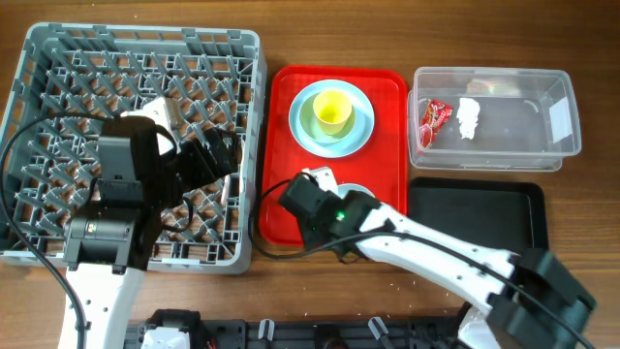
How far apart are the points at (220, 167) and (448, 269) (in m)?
0.326
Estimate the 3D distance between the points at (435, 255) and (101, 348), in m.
0.347
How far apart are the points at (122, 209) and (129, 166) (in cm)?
4.8
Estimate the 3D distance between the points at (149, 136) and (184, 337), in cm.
32.9
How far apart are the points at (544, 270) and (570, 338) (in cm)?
7.9
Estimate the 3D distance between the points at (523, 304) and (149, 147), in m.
0.446
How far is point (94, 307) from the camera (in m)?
0.425
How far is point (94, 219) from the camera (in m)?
0.453
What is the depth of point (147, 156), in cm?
50.0
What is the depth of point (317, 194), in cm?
62.5
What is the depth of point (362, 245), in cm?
54.0
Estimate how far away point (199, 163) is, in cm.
59.5
